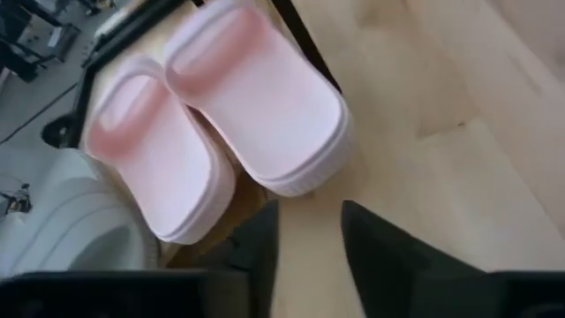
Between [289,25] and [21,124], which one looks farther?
[21,124]

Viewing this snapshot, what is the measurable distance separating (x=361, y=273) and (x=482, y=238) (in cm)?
13.0

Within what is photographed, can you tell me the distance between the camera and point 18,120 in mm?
3323

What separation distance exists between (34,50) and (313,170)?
488.7 centimetres

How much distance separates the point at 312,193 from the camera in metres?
0.241

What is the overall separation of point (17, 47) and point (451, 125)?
4933mm

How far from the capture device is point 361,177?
224 millimetres

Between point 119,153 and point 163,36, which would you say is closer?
point 119,153

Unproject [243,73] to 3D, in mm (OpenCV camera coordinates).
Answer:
(-33, -69, 224)

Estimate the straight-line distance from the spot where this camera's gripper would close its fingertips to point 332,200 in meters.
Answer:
0.122

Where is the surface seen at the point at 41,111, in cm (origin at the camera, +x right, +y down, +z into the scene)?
(-265.4, -54.5, 308.7)

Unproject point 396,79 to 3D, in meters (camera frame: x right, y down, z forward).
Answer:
(0.094, -0.070, 0.240)

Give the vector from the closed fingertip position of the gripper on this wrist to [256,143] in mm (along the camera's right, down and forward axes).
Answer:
(-29, -31, 83)

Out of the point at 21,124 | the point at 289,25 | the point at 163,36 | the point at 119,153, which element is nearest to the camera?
the point at 289,25

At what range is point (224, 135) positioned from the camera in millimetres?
207

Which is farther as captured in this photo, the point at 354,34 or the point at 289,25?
the point at 354,34

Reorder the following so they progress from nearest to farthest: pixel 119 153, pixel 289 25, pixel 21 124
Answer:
pixel 289 25
pixel 119 153
pixel 21 124

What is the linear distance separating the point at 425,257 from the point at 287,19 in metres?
0.167

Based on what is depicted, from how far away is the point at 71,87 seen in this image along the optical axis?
2.913 metres

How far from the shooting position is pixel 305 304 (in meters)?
0.209

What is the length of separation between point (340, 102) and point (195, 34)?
0.128m

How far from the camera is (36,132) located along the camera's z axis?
2.955 meters

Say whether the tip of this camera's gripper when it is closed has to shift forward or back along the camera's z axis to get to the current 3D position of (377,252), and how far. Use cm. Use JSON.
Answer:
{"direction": "back", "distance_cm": 3.6}

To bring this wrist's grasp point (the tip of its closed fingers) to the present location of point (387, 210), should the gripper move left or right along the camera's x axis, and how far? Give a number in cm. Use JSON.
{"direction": "right", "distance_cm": 6.3}

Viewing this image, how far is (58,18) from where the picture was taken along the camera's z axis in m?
3.635

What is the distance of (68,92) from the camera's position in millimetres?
2914

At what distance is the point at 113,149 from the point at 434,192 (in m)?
0.266
